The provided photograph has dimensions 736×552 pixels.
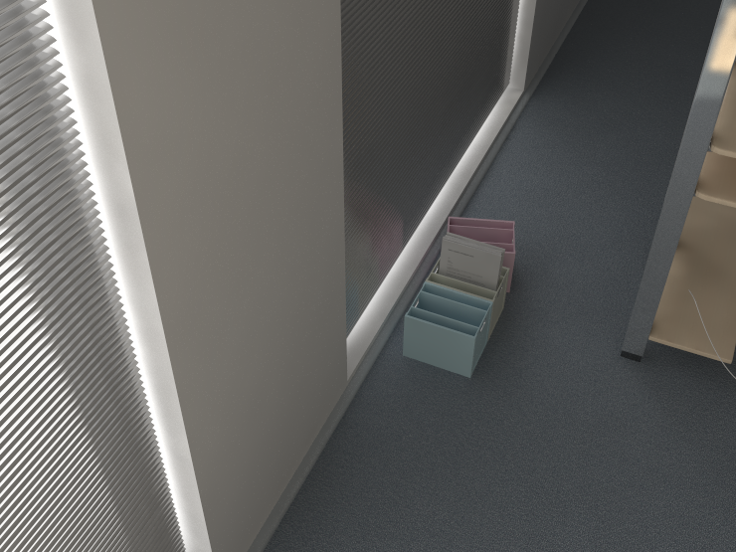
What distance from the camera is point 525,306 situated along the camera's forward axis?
3228 millimetres

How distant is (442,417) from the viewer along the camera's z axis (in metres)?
2.86

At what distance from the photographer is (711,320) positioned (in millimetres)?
2988

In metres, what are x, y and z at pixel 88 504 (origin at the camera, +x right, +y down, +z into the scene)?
(-0.55, 0.45, 1.73)

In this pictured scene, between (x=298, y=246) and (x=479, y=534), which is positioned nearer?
(x=298, y=246)

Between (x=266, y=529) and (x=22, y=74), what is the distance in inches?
65.0

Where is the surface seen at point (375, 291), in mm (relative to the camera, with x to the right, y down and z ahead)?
(26, 57, 3145)

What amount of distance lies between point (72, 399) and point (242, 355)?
1.77 feet

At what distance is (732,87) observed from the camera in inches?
105

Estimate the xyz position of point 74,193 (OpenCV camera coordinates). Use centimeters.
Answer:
(-48, -13, 142)

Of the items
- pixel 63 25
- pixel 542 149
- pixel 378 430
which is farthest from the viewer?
pixel 542 149

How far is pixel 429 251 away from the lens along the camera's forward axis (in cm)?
341

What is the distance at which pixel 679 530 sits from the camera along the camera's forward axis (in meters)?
2.56

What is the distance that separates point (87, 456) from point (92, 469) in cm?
4

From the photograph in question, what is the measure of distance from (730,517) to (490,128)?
202cm

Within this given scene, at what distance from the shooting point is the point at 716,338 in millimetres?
2929

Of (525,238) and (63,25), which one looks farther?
(525,238)

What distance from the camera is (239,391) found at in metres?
2.10

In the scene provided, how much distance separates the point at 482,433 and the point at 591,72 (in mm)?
2382

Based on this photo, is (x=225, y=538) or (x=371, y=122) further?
(x=371, y=122)

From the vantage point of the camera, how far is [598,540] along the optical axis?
2537 millimetres

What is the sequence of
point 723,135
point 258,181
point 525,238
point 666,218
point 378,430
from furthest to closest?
point 525,238
point 378,430
point 666,218
point 723,135
point 258,181

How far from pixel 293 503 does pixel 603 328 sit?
4.19 ft
